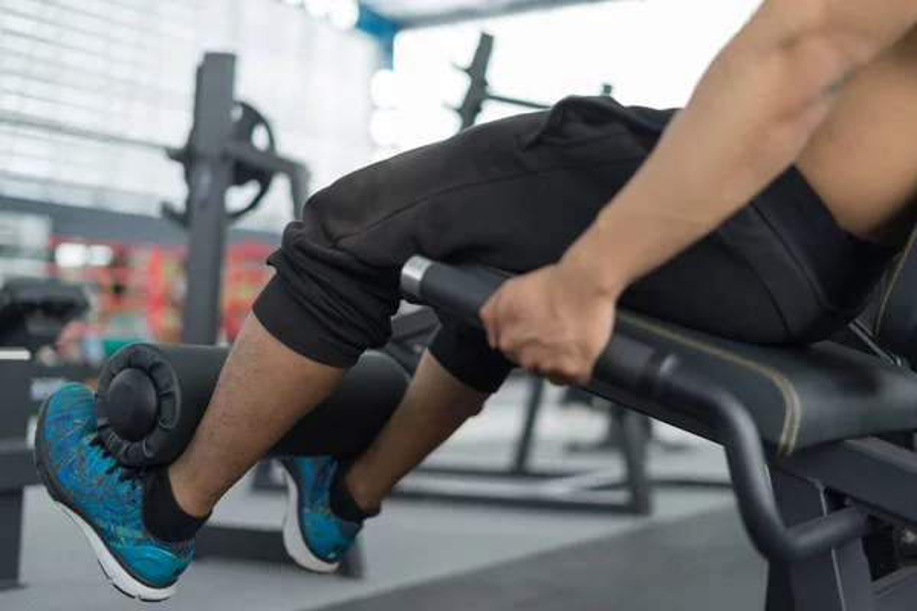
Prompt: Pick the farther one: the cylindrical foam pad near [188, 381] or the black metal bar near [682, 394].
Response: The cylindrical foam pad.

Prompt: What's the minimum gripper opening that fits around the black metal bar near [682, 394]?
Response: 0.03 meters.

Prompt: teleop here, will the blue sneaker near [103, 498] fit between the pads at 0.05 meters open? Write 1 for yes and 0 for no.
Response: 0

